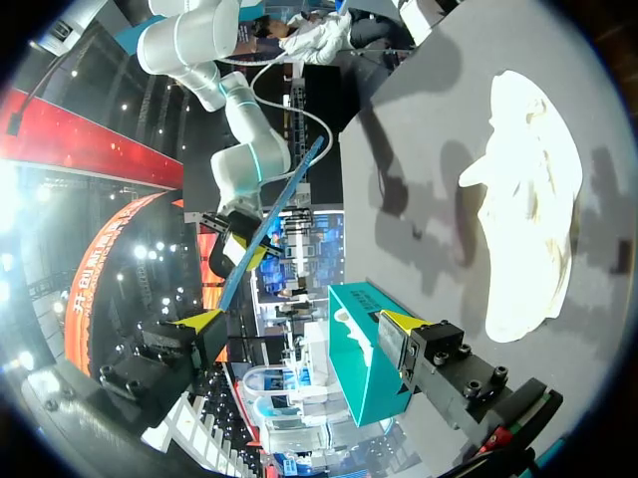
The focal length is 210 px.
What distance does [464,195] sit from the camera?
27.4 cm

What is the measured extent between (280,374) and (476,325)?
6.384 metres

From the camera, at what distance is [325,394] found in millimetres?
4373

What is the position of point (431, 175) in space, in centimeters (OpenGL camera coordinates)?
(23.2, 12.3, -35.3)

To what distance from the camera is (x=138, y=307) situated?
3.470m

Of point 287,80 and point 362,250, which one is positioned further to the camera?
point 287,80

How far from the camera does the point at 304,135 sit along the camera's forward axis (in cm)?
229.0

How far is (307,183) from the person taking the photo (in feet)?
7.844

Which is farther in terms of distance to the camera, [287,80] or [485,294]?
[287,80]

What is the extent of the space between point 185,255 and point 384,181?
6.373 m

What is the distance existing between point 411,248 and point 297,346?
20.602 ft

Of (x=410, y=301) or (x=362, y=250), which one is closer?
(x=410, y=301)

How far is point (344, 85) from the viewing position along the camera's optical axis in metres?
2.194

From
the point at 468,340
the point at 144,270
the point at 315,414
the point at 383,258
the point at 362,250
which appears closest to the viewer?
the point at 468,340

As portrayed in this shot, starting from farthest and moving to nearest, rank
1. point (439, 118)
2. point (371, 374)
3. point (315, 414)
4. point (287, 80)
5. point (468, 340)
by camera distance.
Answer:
1. point (315, 414)
2. point (287, 80)
3. point (371, 374)
4. point (439, 118)
5. point (468, 340)

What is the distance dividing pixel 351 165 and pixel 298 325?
5971mm

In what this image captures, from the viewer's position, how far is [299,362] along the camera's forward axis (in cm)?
518.6

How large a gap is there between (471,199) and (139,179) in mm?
4586

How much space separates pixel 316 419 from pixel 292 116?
6.666 meters

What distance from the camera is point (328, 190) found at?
7.953ft

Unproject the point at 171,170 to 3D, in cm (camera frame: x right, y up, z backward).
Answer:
(-318.3, 153.8, -384.2)

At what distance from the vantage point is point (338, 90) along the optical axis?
2124mm

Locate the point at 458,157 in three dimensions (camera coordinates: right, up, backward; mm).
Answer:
(243, 134, -271)
